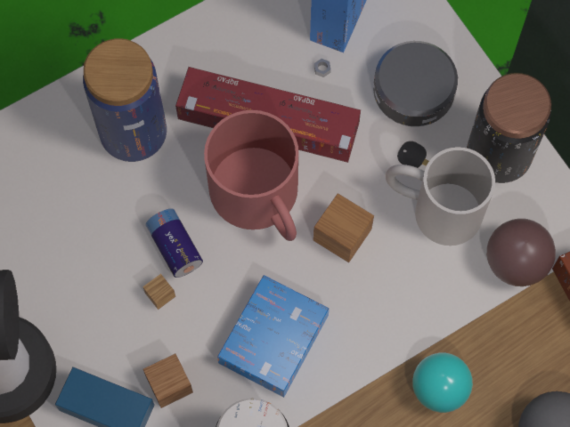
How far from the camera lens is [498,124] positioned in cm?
135.7

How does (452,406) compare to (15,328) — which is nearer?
(15,328)

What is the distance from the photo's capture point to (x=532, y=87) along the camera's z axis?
1369mm

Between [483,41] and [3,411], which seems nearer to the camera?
[3,411]

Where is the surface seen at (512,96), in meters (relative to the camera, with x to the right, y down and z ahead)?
(0.214, -0.110, 1.366)

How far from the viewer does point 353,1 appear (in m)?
1.450

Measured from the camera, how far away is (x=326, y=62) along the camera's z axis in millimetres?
1512

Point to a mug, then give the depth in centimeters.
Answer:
[451, 189], 146.9 centimeters

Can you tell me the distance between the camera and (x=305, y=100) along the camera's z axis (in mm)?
1467

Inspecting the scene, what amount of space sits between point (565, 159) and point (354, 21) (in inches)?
32.34

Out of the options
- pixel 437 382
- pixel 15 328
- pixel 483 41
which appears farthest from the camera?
pixel 483 41

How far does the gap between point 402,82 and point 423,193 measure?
14.5 cm

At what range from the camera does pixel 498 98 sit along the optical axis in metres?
1.365

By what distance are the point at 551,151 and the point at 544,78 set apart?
2.230 ft

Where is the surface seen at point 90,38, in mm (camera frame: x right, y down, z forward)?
(-345, -310, 2572)

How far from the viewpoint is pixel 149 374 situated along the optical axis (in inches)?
54.07

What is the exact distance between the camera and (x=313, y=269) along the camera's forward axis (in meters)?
1.445

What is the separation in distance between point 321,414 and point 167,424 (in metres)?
0.147
